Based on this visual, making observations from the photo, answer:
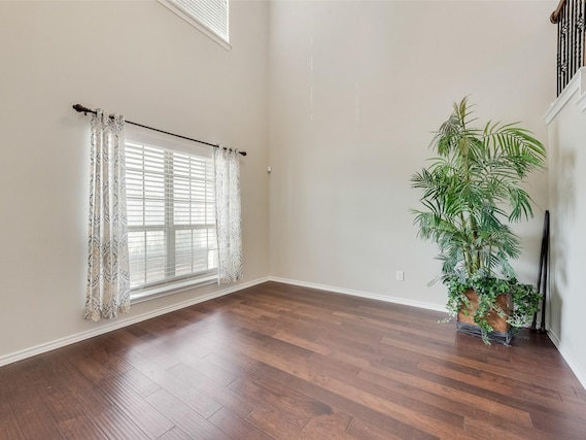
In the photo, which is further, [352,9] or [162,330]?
[352,9]

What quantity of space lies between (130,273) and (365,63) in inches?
156

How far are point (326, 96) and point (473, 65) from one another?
1.78 m

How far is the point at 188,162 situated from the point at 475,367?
11.5 ft

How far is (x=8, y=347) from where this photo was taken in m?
1.93

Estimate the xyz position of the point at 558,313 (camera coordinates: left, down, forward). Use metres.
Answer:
(-2.27, 0.80, 2.33)

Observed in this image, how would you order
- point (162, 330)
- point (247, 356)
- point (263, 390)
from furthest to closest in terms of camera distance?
point (162, 330)
point (247, 356)
point (263, 390)

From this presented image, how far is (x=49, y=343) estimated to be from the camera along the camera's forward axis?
213 centimetres

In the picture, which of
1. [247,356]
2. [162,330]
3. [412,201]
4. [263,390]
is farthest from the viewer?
[412,201]

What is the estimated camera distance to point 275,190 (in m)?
4.44

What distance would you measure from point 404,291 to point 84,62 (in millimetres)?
4241

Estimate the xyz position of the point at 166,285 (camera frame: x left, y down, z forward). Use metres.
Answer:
(1.52, 0.79, 3.04)

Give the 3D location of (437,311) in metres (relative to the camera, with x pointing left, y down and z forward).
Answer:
(-1.69, 1.08, 3.15)

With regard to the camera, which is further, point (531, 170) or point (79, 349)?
point (531, 170)

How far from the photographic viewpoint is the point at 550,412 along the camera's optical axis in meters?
1.57

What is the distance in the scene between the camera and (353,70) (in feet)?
12.2

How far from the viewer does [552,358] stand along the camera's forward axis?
215 centimetres

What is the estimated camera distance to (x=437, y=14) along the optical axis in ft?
10.4

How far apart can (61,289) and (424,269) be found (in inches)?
150

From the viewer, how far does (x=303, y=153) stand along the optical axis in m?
4.17

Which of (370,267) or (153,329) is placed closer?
(153,329)

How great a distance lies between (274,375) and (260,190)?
3.00 metres

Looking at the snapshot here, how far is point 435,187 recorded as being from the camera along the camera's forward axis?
263cm
